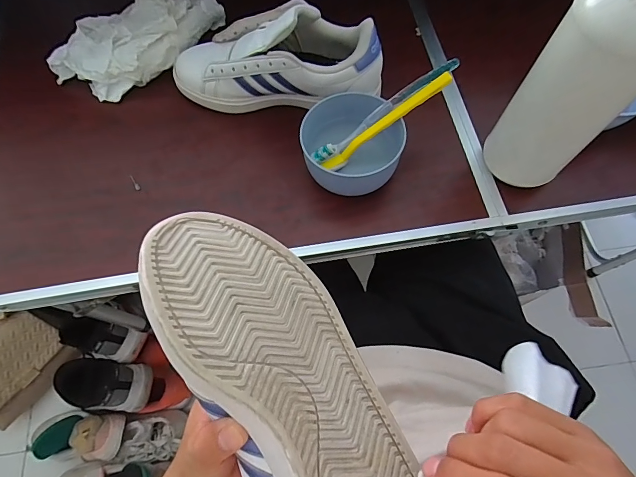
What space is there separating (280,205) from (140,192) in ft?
0.535

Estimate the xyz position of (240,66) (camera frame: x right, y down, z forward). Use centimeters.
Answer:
(-8.6, -19.0, 40.7)

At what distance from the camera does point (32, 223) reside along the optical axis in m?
0.399

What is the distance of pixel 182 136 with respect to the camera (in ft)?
1.502

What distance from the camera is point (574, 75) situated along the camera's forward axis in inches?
11.30

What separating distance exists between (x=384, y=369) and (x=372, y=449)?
134mm

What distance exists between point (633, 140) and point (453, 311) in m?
0.324

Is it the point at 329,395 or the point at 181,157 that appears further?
the point at 181,157

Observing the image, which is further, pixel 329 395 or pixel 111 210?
pixel 111 210

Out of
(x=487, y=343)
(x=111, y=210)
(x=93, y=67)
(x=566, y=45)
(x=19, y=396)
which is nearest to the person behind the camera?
(x=566, y=45)

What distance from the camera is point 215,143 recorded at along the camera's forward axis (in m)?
0.456

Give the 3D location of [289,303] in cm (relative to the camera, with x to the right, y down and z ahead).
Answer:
(-1.8, 4.2, 23.5)

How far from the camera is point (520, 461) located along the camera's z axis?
7.09 inches

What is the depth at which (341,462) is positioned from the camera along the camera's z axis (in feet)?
0.686

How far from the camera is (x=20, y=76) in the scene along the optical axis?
18.85 inches

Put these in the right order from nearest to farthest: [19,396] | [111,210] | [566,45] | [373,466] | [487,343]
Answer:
[373,466] < [566,45] < [487,343] < [111,210] < [19,396]

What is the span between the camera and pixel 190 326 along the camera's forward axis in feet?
0.671

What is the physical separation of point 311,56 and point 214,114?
0.144m

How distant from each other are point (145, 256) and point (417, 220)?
0.924ft

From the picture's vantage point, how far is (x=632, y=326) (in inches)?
36.03

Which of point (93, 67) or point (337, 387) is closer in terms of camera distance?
point (337, 387)

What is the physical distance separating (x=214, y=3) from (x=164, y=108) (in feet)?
0.510

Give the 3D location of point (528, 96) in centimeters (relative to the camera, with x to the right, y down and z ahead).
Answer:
(19.6, -13.2, 34.1)
